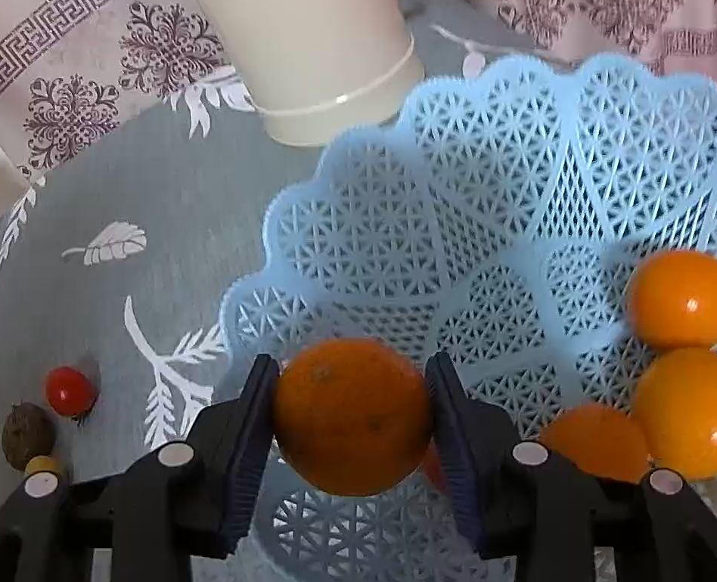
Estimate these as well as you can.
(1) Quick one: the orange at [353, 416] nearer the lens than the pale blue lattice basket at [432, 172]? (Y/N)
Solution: Y
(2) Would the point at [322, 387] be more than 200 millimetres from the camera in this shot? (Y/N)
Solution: N
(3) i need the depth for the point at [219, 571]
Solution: about 152 millimetres
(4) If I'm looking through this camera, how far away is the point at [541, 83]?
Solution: about 171 millimetres
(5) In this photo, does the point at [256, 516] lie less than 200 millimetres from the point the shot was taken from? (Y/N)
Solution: Y
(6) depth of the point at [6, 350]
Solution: about 286 millimetres
